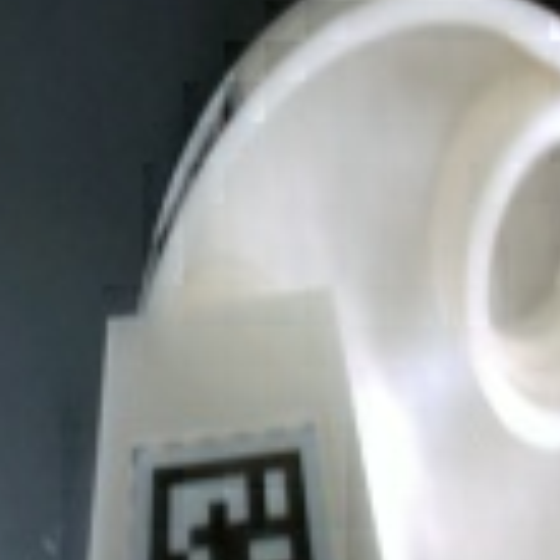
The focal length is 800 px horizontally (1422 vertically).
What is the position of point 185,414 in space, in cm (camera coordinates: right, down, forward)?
(-1.1, 0.9, 9.3)

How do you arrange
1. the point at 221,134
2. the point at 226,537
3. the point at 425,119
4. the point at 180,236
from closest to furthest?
the point at 226,537, the point at 180,236, the point at 221,134, the point at 425,119

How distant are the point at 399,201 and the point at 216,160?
1.60 inches

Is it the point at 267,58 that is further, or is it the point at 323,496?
the point at 267,58

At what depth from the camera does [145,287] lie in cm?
15.6

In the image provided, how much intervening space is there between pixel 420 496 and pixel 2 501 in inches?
3.31

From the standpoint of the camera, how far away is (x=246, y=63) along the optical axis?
0.147 metres

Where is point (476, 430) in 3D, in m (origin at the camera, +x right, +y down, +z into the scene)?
(0.038, 0.016, 0.161)

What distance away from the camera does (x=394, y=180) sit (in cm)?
15.3

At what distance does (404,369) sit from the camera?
0.520ft

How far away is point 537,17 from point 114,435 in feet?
0.258

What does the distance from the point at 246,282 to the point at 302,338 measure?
0.055 m

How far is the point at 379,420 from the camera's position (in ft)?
0.523

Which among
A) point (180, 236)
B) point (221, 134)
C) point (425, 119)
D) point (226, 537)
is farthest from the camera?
point (425, 119)

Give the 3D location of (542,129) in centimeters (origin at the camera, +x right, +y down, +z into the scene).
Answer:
(4.3, -1.4, 13.9)

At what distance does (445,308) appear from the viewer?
0.156 m

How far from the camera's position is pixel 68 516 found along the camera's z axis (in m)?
0.161

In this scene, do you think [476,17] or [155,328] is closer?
[155,328]

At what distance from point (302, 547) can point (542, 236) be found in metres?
0.089

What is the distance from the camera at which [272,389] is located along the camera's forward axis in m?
0.095

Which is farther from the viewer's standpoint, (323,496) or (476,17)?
(476,17)

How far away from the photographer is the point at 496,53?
144 mm

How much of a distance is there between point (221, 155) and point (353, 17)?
0.078ft
